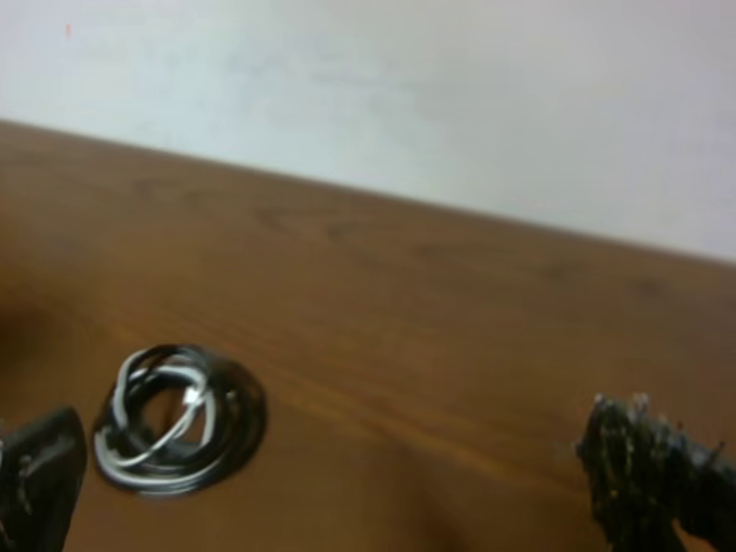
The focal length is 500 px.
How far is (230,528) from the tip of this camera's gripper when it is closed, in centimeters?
26.1

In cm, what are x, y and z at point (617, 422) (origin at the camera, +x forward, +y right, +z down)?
(8.9, 4.2, 2.5)

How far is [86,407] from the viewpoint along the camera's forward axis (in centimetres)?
37.3

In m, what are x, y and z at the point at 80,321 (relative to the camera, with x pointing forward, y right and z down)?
(0.447, -0.272, 0.043)

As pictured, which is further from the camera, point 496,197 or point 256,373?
point 496,197

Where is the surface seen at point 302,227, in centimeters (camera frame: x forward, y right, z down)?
(58.1, -7.7, -5.7)

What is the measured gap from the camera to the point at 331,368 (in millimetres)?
416

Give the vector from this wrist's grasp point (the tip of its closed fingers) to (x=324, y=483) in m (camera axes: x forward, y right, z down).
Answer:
(0.242, -0.021, 0.107)

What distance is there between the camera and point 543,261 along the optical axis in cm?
54.4

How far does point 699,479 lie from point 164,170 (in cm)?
72.1

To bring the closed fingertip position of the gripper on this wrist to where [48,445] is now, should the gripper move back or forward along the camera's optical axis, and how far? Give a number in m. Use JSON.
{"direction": "back", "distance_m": 0.017}

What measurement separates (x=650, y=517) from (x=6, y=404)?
1.457 ft

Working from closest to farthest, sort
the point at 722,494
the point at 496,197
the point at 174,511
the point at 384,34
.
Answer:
1. the point at 722,494
2. the point at 174,511
3. the point at 384,34
4. the point at 496,197

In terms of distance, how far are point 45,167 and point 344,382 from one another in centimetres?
58.6

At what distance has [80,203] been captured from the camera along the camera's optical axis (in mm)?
611

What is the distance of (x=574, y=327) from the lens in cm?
46.7

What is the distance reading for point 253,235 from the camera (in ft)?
1.86

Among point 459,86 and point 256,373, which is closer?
point 256,373

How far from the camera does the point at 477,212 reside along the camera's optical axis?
0.62 meters

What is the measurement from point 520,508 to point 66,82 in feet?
2.70

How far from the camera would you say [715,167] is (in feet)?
1.69

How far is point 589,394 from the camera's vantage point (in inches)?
16.06

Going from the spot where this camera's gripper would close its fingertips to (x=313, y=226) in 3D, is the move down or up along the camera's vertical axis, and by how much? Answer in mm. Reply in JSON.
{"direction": "up", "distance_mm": 93}

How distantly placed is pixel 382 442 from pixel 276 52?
0.47 meters

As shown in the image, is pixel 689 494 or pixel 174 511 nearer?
pixel 689 494

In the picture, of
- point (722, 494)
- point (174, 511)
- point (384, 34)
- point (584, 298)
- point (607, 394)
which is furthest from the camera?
point (384, 34)

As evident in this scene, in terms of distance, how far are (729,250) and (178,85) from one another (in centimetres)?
68.9
